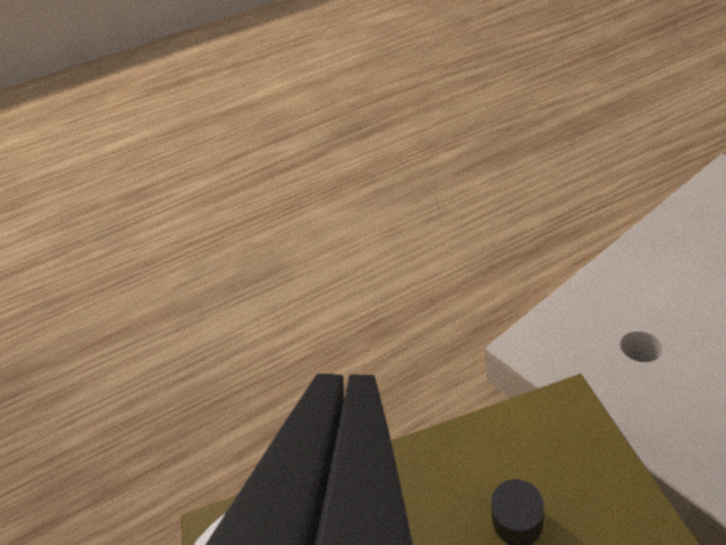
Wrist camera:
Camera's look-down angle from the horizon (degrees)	42°
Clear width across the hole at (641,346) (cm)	1.3 cm
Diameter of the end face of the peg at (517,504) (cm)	1.1 cm
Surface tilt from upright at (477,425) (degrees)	90°
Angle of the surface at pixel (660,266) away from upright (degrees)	90°
